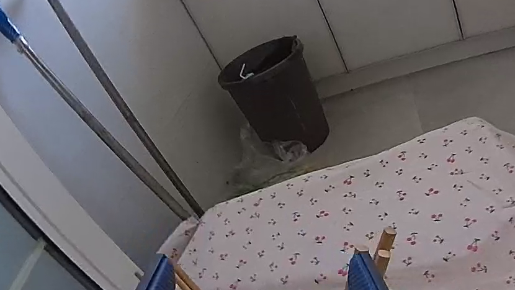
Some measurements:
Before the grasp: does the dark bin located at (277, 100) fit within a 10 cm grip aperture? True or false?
False.
